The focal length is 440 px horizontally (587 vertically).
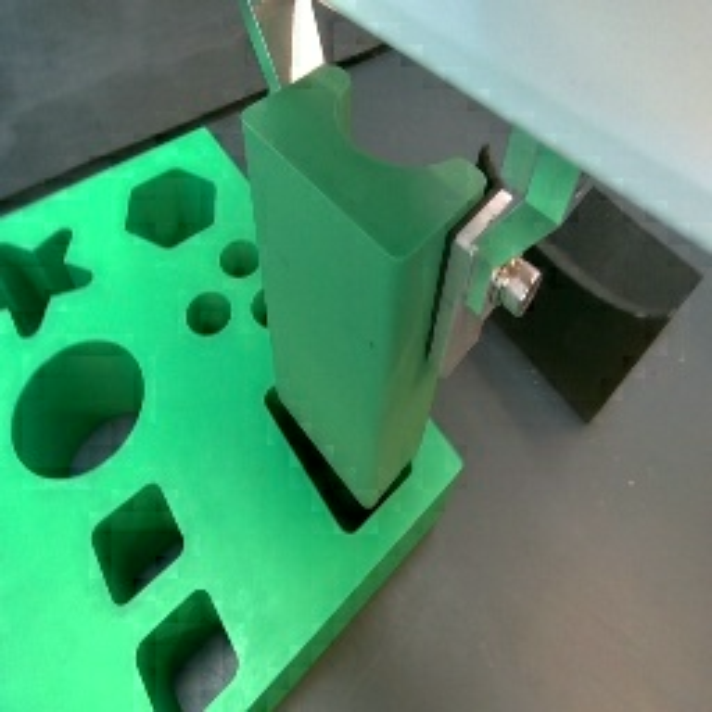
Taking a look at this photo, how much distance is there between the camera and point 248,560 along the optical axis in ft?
0.534

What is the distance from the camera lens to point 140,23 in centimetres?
33.3

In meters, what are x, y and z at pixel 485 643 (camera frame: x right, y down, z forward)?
(0.064, 0.100, 0.202)

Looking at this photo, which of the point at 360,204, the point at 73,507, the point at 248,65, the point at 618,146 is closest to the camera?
the point at 618,146

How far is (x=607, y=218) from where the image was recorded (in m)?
0.305

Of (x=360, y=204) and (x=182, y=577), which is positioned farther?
(x=182, y=577)

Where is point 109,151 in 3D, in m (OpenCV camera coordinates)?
(-0.182, -0.119, 0.331)

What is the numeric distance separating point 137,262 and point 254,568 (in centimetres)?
13.7

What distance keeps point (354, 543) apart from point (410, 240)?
0.329 feet

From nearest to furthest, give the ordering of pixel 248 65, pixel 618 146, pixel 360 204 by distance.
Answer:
pixel 618 146 < pixel 360 204 < pixel 248 65

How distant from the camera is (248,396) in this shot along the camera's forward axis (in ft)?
0.638

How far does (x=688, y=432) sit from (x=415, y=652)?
0.202 m

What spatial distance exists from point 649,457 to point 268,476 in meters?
0.224

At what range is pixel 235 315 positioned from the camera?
215mm

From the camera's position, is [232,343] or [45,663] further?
[232,343]

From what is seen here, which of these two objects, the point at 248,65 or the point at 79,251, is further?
the point at 248,65

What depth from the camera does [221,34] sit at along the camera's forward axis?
36.3 centimetres

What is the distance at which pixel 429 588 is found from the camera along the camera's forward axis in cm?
21.2

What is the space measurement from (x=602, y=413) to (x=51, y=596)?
28.7 cm

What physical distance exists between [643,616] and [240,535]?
7.80 inches

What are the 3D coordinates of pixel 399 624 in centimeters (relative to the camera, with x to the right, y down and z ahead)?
(2.4, 9.3, 20.3)

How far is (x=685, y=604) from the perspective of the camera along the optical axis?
217mm

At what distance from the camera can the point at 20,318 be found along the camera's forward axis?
0.756 feet
